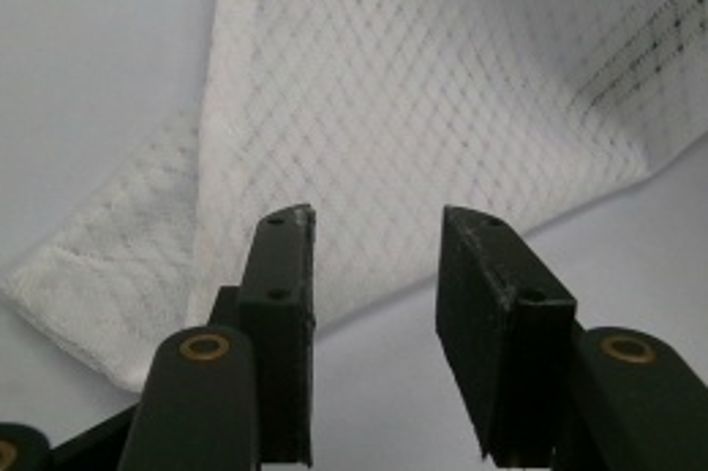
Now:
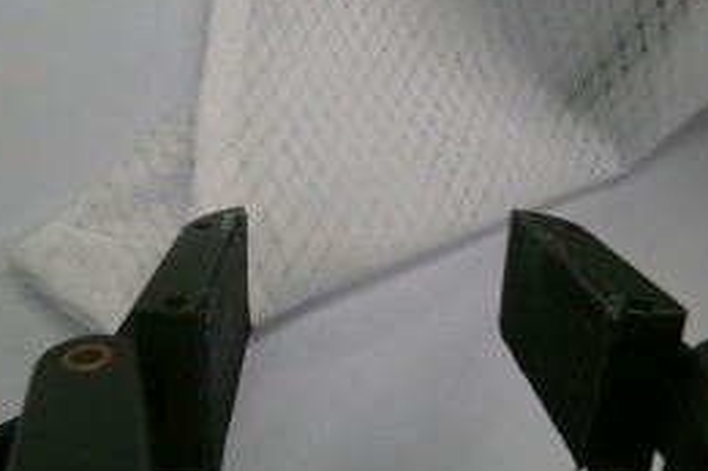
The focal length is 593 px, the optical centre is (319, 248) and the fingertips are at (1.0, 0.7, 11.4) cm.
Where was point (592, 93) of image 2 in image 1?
[620, 93]
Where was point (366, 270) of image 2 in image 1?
[383, 292]
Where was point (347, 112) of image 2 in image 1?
[361, 119]
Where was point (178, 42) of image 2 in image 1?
[179, 44]
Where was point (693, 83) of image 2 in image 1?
out of view
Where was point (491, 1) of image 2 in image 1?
out of view
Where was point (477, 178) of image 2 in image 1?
[500, 188]
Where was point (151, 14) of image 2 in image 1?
[149, 14]
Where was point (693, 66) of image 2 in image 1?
out of view
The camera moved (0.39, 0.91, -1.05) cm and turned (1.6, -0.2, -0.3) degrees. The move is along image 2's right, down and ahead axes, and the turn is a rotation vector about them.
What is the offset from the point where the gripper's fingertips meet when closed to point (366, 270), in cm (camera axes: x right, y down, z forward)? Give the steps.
Same point in image 1: (383, 292)
Lens distortion: small
Corrected for the turn = (383, 292) rotated by (-1.6, 0.2, 0.3) degrees = (385, 309)
Shift in y = 309 - 270 = 39 px
Pixels from centre = 309 - 248 = 61 px
Depth = (focal length * move down - pixels from centre * move ahead) / shift = (593 * 0.91 - 61 * (-1.05)) / 39 = (539.63 - (-64.05)) / 39 = 603.68 / 39 = 15.5 cm
Right of the camera = (x - centre x) * depth / focal length = (366 - 319) * 15.5 / 593 = 1.2 cm
Down from the camera = (y - centre y) * depth / focal length = (270 - 248) * 15.5 / 593 = 0.6 cm
Offset = (right, down, depth) - fingertips = (1.2, 0.6, 15.5) - (1.0, 0.7, 11.4) = (0.2, -0.1, 4.1) cm
Would the fingertips close on that exact spot? no
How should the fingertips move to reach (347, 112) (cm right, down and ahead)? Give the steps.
Same point in image 1: (361, 119)
Lens distortion: small
Corrected for the turn = (361, 119) rotated by (-1.6, 0.2, 0.3) degrees = (363, 136)
Shift in y = 136 - 112 = 24 px
Pixels from centre = 136 - 248 = -112 px
Depth = (focal length * move down - pixels from centre * move ahead) / shift = (593 * 0.91 - (-112) * (-1.05)) / 24 = (539.63 - 117.6) / 24 = 422.03 / 24 = 17.6 cm
Right of the camera = (x - centre x) * depth / focal length = (347 - 319) * 17.6 / 593 = 0.8 cm
Down from the camera = (y - centre y) * depth / focal length = (112 - 248) * 17.6 / 593 = -4.0 cm
Offset = (right, down, depth) - fingertips = (0.8, -4.0, 17.6) - (1.0, 0.7, 11.4) = (-0.2, -4.7, 6.2) cm
Would the fingertips close on that exact spot? no
